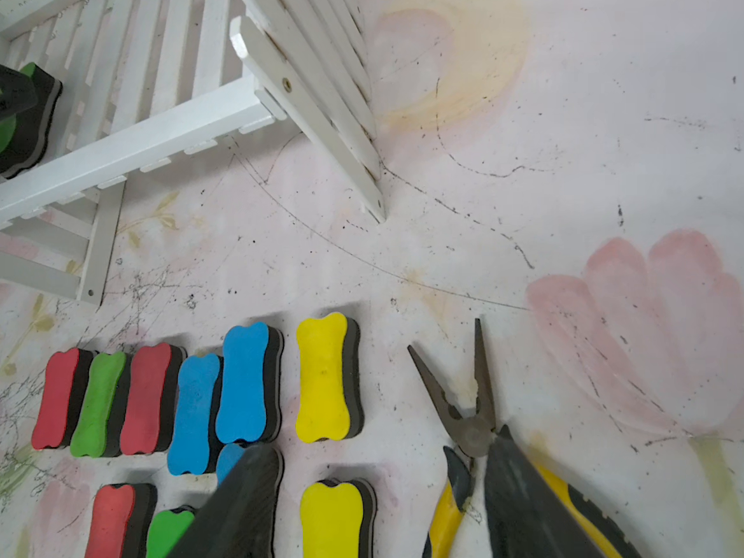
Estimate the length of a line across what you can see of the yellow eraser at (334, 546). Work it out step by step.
Actual size ≈ 3.8 cm
Edge pixels: (303, 546), (372, 546)
Apparent size = 372 - 303 = 69 px
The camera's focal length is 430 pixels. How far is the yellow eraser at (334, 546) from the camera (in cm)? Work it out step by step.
Distance = focal length * actual size / apparent size = 430 * 3.8 / 69 = 23.7 cm
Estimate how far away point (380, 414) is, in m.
0.264
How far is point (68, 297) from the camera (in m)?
0.378
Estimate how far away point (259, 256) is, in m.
0.349
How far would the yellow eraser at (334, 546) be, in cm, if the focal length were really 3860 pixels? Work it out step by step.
Distance = focal length * actual size / apparent size = 3860 * 3.8 / 69 = 212.6 cm
